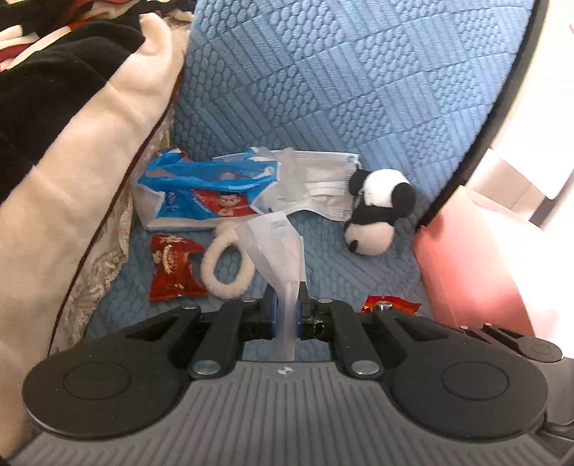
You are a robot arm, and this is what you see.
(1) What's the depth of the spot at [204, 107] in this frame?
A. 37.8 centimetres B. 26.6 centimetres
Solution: B
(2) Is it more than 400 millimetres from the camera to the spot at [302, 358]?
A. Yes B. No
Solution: B
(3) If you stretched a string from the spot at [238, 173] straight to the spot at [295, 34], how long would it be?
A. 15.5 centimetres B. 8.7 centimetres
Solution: A
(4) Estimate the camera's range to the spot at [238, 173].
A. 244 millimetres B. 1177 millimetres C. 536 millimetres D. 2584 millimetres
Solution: A
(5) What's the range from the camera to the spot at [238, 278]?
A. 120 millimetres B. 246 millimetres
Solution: B
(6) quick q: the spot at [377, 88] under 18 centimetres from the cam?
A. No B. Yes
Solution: A
